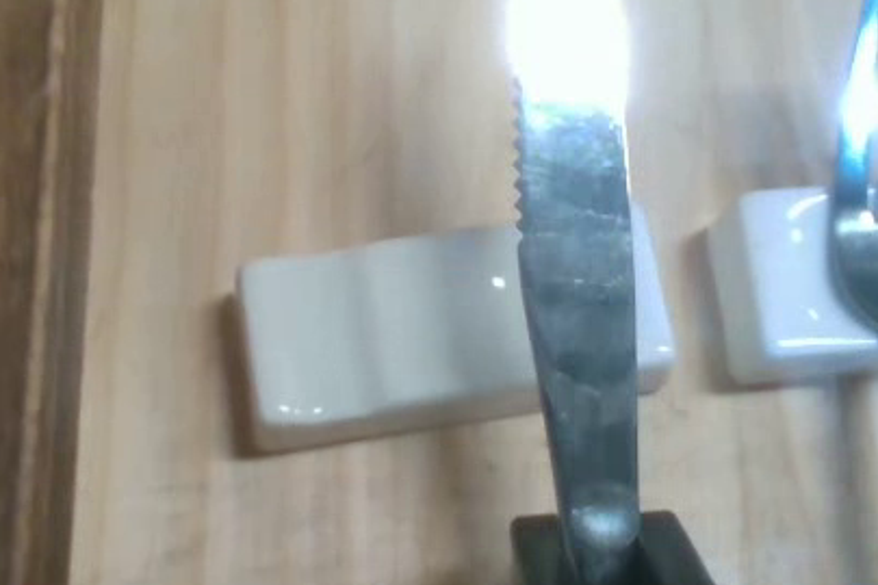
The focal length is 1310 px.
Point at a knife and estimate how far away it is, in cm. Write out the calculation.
Pixel: (566, 27)
Edge pixels: (523, 234), (630, 231)
Span in pixels = √((630 - 523)² + (234 - 231)²) = 107 px
True span ≈ 1.3 cm
Distance = focal length × true span / span in pixels = 1310 × 1.3 / 107 = 15.9 cm
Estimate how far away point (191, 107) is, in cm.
25.4
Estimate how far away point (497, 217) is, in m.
0.25
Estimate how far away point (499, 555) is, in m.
0.23
